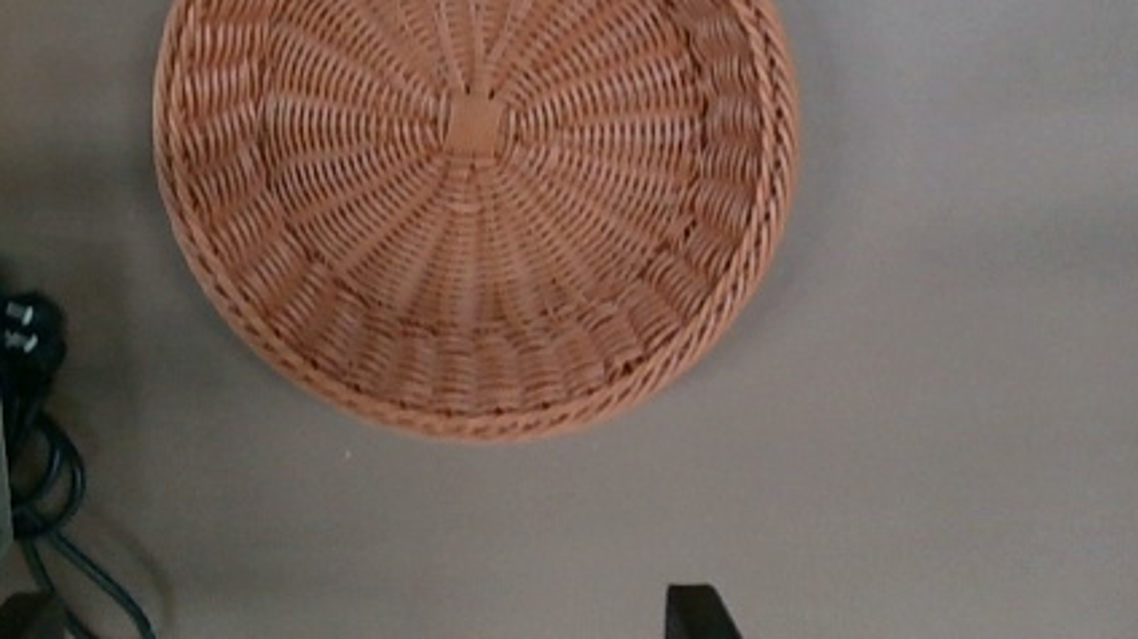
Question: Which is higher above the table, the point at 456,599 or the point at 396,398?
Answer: the point at 396,398

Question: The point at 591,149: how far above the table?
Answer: 1.8 cm

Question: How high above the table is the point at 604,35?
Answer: 1.8 cm

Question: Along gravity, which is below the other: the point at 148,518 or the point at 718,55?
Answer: the point at 148,518

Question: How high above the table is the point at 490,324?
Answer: 1.6 cm

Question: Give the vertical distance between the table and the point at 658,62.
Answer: 1.8 cm

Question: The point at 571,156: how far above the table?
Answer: 1.8 cm

